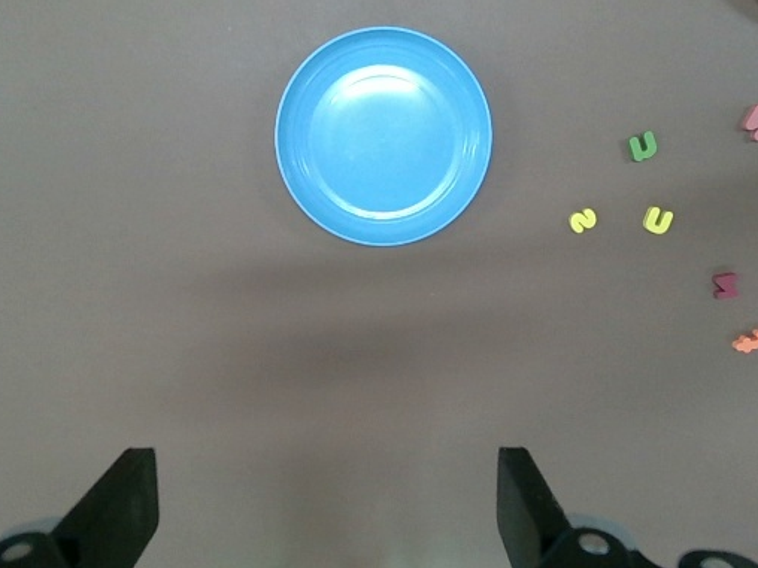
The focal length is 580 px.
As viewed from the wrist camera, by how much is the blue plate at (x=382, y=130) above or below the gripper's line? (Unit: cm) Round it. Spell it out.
Thirteen centimetres up.

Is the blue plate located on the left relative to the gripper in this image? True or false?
False.

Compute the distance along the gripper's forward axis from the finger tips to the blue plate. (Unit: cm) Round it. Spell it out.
Thirty-nine centimetres.

